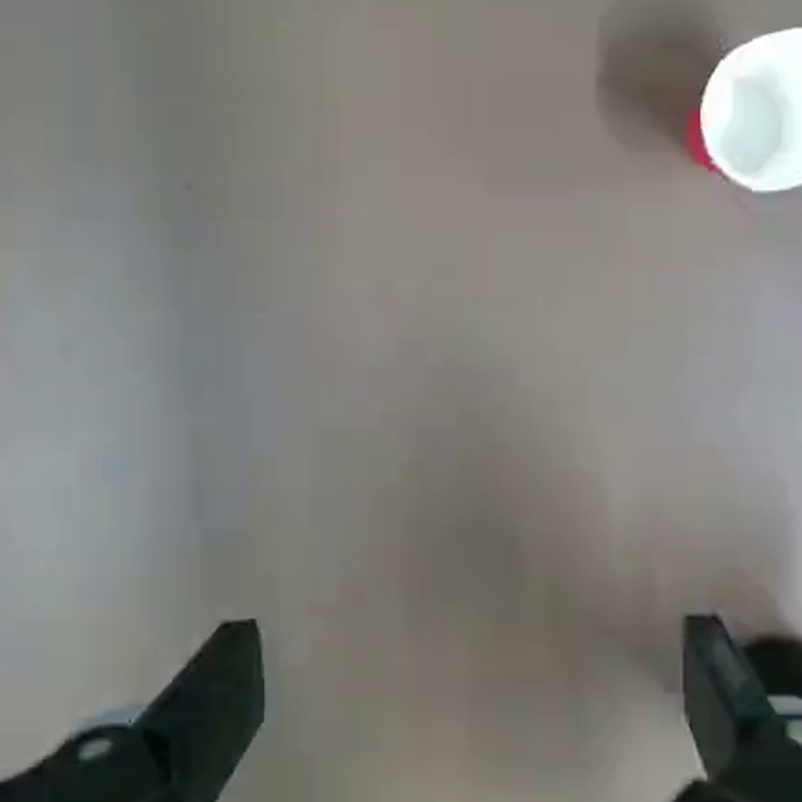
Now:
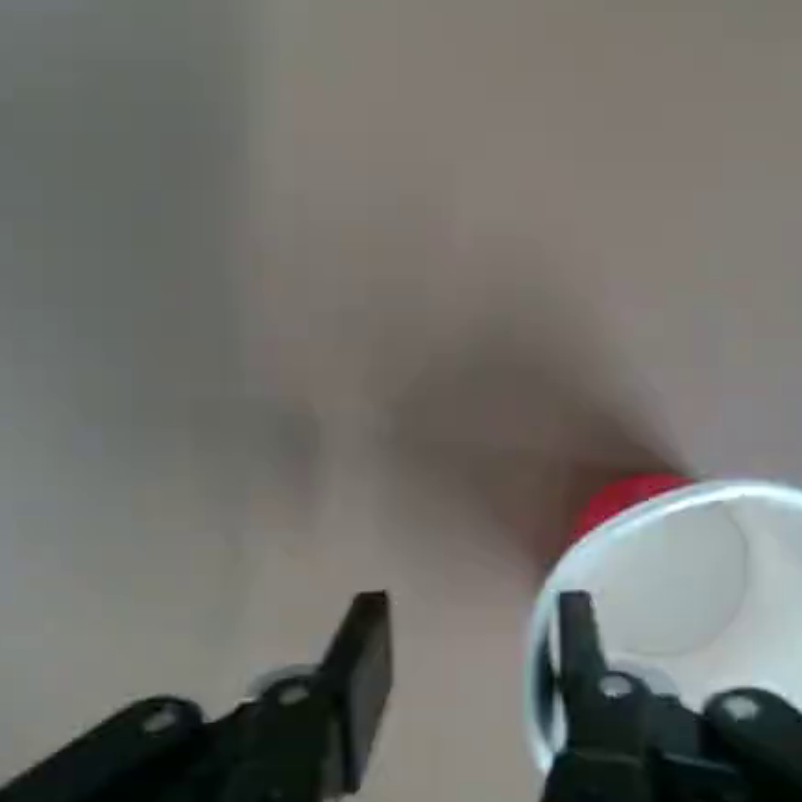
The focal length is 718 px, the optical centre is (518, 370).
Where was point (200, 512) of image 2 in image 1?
[508, 127]
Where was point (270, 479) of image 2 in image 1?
[539, 106]
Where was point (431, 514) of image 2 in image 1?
[619, 115]
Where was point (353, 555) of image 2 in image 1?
[583, 140]
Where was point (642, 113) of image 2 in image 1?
out of view
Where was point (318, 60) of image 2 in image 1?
out of view
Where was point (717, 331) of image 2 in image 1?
out of view
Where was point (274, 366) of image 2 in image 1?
[535, 48]
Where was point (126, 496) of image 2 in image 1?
[473, 123]
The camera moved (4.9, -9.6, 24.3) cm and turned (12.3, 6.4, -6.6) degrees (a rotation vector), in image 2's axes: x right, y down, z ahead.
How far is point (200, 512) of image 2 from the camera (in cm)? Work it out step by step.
In image 1: (508, 127)
Lens distortion: small
With the camera's turn undone = (508, 127) rotated by (-12.3, -6.4, 6.6) degrees = (448, 284)
Disparity in x = 448 - 200 = 248 px
Pixels from centre = 448 - 518 = -70 px
Depth = (focal length * move right - pixels from centre * move ahead) / disparity = (718 * 4.9 - (-70) * 24.3) / 248 = (3518.2 - (-1701)) / 248 = 5219.2 / 248 = 21.0 cm
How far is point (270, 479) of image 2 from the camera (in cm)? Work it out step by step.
In image 1: (539, 106)
Lens distortion: small
With the camera's turn undone = (539, 106) rotated by (-12.3, -6.4, 6.6) degrees = (480, 270)
Disparity in x = 480 - 270 = 210 px
Pixels from centre = 480 - 518 = -38 px
Depth = (focal length * move right - pixels from centre * move ahead) / disparity = (718 * 4.9 - (-38) * 24.3) / 210 = (3518.2 - (-923.4)) / 210 = 4441.6 / 210 = 21.2 cm
